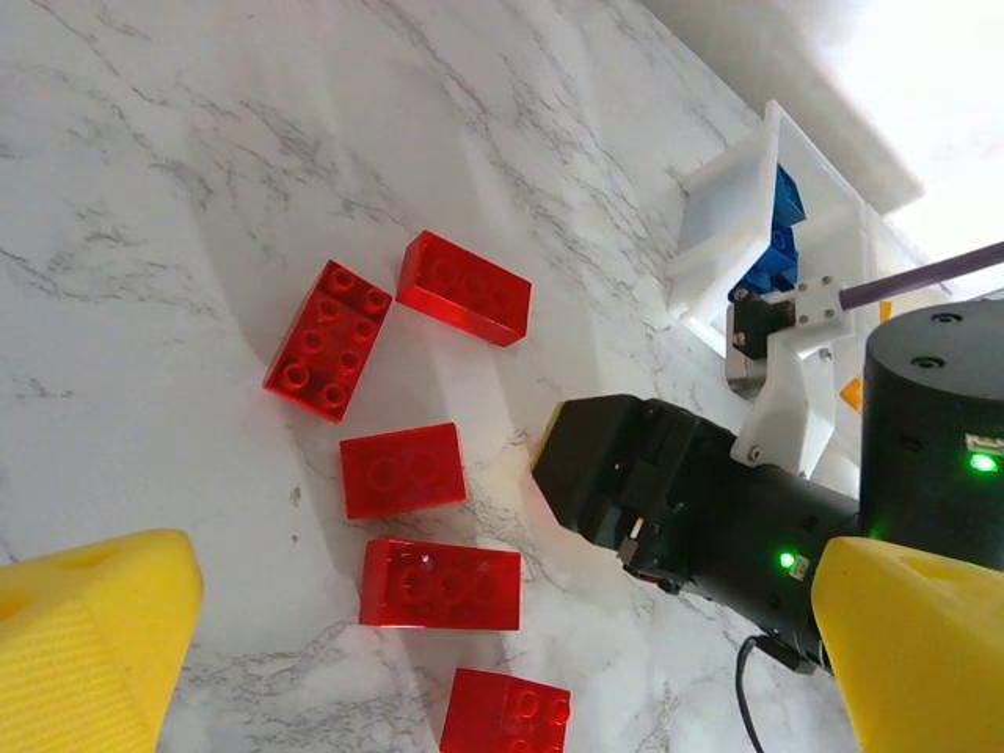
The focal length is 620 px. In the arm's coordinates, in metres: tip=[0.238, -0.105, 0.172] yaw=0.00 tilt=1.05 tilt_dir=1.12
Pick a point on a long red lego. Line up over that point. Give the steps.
Long red lego: pixel (419, 584)
Where the gripper would land: (233, 589)
Offset right in the picture: about 0.064 m
Offset up in the picture: about 0.004 m
Picture right, in the arm's axes = (cos(yaw), sin(yaw)) = (cos(0.00), sin(0.00)) = (1.000, 0.000)
Picture up, in the arm's axes = (-sin(yaw), cos(yaw)) = (0.000, 1.000)
Move = offset right * picture right + offset up * picture up = 0.064 * (1.000, 0.000) + 0.004 * (0.000, 1.000) = (0.064, 0.004) m
New position = tip + move = (0.238, -0.105) + (0.064, 0.004) = (0.302, -0.101) m
Length of the move = sqrt(0.064^2 + 0.004^2) = 0.064 m
Already lined up (within 0.02 m)? 0.064 >= 0.02, so no
